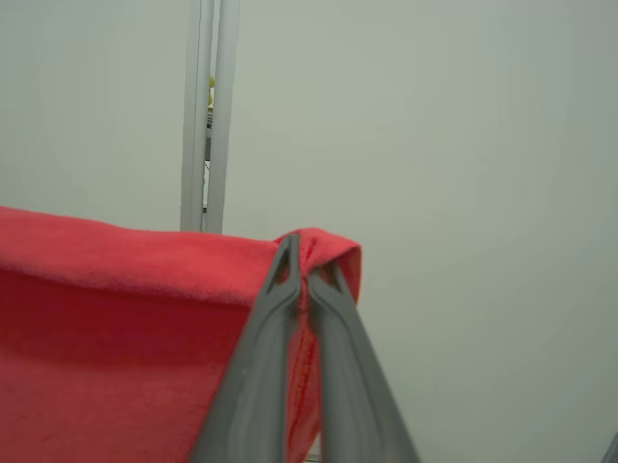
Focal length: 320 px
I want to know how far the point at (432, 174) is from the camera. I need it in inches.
22.6
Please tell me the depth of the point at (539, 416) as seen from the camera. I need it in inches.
28.1
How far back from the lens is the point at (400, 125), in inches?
21.6
